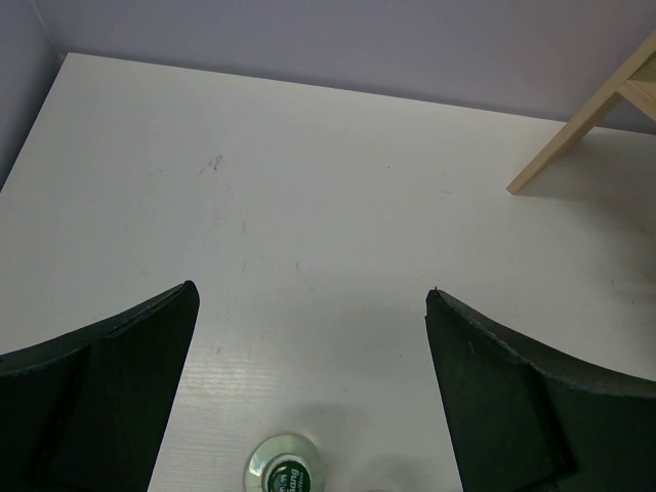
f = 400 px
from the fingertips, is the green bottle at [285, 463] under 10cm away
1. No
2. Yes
1
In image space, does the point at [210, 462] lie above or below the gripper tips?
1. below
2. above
1
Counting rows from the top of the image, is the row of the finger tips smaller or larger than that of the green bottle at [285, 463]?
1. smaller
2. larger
1
